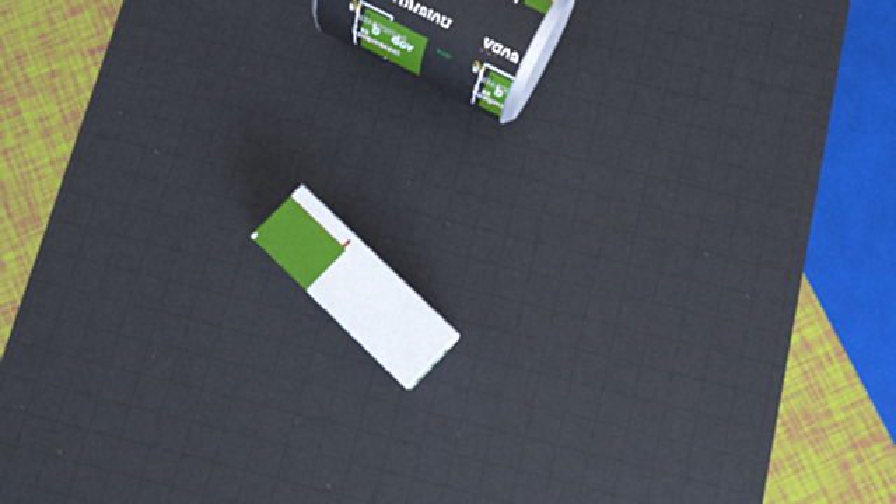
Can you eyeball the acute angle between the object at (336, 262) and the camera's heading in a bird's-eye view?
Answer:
approx. 48 deg
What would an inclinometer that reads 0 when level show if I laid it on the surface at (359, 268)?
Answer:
approx. 0 deg
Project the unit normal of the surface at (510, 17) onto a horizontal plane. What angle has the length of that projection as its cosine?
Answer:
approx. 80 deg
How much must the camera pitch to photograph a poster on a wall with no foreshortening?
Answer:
approx. 80 deg
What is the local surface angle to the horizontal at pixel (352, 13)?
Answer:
approx. 58 deg
